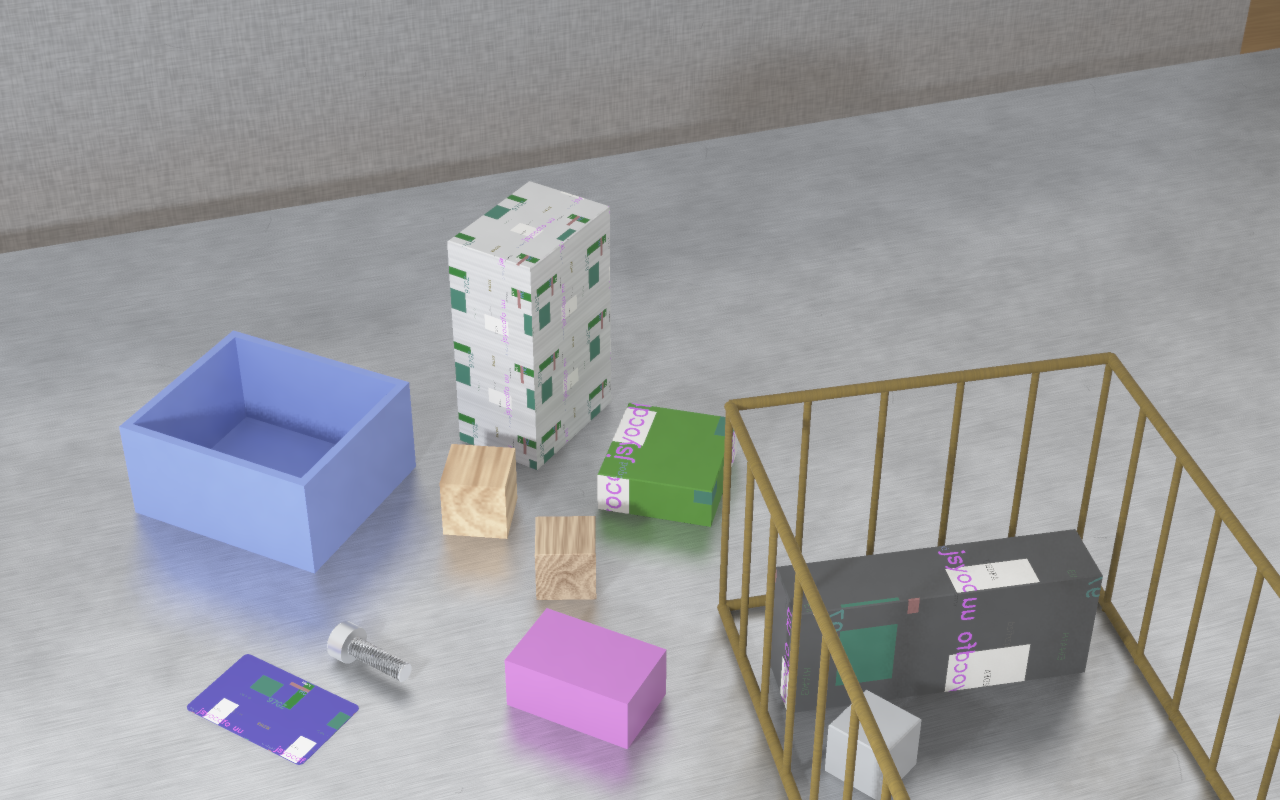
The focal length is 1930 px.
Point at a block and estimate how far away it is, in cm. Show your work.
Pixel: (586, 677)
Edge pixels: (513, 650), (658, 703)
Span in the image = sqrt((658 - 513)^2 + (703 - 650)^2) = 154 px
Physical span ≈ 8.8 cm
Distance = focal length * physical span / span in the image = 1930 * 8.8 / 154 = 110.3 cm
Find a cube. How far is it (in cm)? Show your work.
Pixel: (478, 491)
Edge pixels: (475, 536), (481, 446)
Span in the image = sqrt((481 - 475)^2 + (536 - 446)^2) = 90 px
Physical span ≈ 5.8 cm
Distance = focal length * physical span / span in the image = 1930 * 5.8 / 90 = 124.4 cm
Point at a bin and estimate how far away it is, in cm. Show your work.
Pixel: (276, 431)
Edge pixels: (144, 405), (394, 488)
Span in the image = sqrt((394 - 144)^2 + (488 - 405)^2) = 263 px
Physical span ≈ 16.8 cm
Distance = focal length * physical span / span in the image = 1930 * 16.8 / 263 = 123.3 cm
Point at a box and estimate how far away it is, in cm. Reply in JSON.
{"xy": [943, 617], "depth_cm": 108.7}
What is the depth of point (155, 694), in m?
1.119
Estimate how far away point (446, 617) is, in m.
1.174
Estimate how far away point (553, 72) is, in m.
1.719
